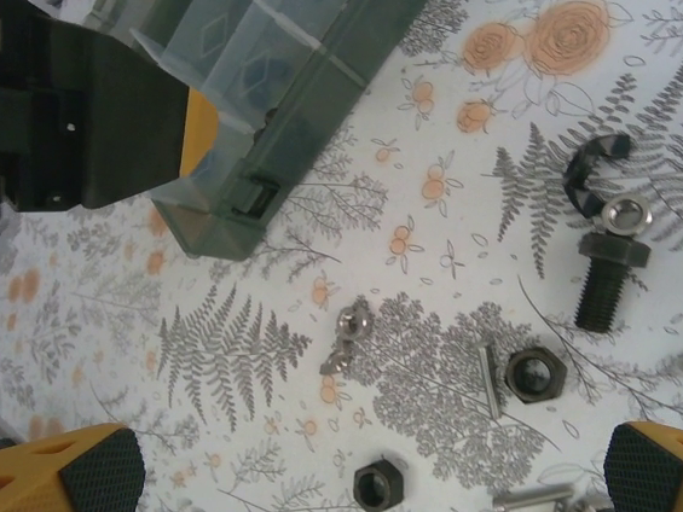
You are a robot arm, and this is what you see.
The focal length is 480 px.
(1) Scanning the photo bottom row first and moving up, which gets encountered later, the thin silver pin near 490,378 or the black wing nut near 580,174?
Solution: The black wing nut
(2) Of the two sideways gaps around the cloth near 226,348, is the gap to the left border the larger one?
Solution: No
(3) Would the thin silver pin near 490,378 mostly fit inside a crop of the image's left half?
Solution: No
